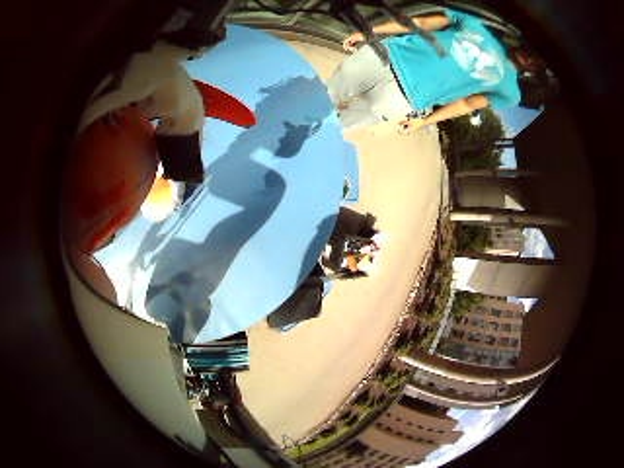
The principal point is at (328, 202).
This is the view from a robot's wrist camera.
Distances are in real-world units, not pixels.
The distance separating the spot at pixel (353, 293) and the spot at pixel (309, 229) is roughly 1.68 meters.
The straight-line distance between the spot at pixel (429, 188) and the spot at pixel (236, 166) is 5.34 meters.
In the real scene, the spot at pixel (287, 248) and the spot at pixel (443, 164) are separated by 8.50 meters, point to point.
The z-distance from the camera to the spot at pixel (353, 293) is 1.77 meters.
